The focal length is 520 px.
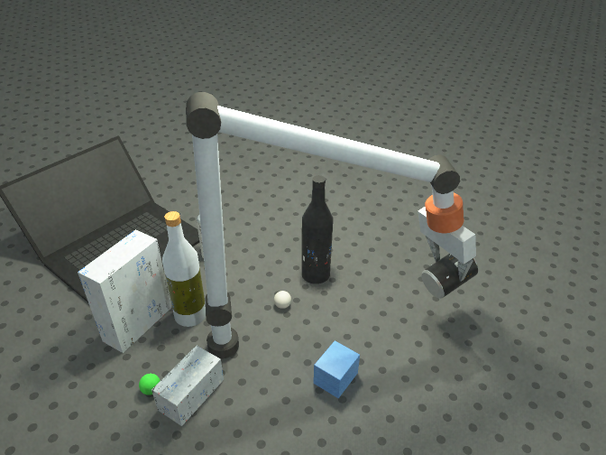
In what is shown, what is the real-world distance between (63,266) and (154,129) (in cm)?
76.2

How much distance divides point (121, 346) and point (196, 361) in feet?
0.67

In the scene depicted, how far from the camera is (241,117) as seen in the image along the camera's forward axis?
33.24 inches

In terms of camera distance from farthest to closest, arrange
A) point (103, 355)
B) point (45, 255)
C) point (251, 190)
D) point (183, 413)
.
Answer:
point (251, 190), point (45, 255), point (103, 355), point (183, 413)

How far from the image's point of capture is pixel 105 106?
2.13m

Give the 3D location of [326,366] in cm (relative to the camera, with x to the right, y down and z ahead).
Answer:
(5.0, 28.8, 108.3)

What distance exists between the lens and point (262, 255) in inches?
56.98

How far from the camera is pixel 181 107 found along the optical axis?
6.981ft

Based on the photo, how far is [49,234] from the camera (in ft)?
4.64

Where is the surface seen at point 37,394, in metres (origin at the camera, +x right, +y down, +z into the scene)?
(-0.549, 0.346, 1.108)

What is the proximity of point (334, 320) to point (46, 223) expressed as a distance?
80.2 cm

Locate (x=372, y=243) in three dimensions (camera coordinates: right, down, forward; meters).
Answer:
(0.199, 0.045, 1.489)

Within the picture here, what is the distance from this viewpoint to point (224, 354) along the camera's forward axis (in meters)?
1.17

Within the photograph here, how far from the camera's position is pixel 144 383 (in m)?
1.08

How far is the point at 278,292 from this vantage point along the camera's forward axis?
1339mm

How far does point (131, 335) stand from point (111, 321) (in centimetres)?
8.2

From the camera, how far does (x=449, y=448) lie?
3.328 feet

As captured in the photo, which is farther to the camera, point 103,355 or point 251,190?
point 251,190

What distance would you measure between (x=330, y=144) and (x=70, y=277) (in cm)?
83.0

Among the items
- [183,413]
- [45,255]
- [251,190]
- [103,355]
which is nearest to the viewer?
[183,413]

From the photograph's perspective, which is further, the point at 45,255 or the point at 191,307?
the point at 45,255

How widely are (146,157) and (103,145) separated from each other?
312 mm
